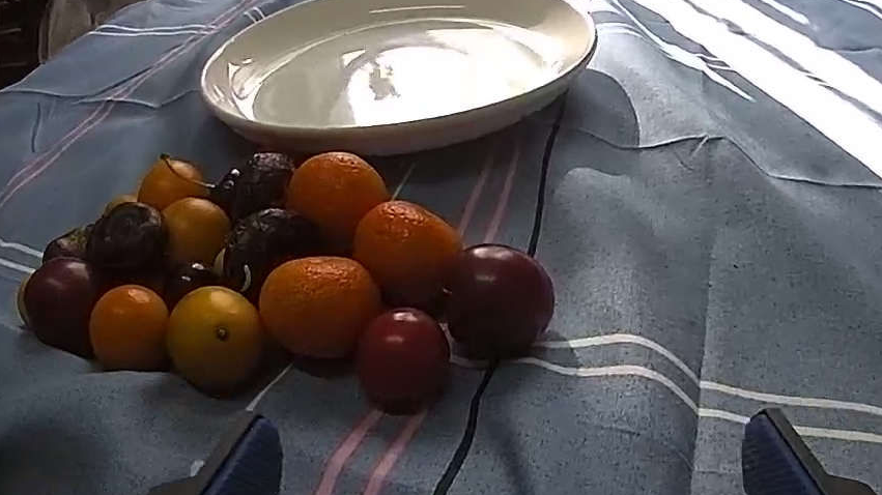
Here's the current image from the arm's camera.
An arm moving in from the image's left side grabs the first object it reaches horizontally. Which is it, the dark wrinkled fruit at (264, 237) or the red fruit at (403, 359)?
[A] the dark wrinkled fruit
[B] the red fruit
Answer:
A
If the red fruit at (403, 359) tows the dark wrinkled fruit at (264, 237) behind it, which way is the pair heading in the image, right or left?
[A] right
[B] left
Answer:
A
